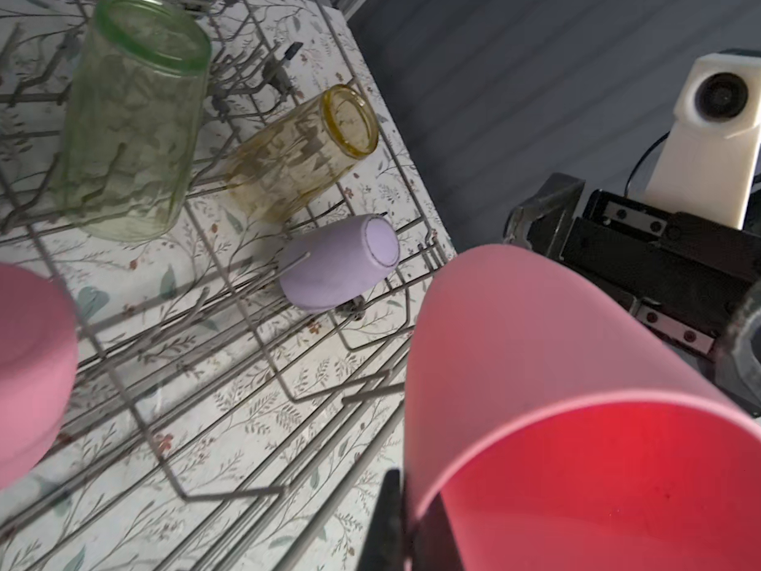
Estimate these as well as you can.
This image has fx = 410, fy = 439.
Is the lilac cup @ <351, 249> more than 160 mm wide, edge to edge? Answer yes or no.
no
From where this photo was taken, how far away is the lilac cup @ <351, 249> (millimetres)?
355 mm
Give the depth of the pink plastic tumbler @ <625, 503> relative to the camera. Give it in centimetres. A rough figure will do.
11 cm
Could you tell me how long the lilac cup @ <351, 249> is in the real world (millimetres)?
119 mm
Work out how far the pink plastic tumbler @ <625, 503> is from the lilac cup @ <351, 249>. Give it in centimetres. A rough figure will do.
28 cm
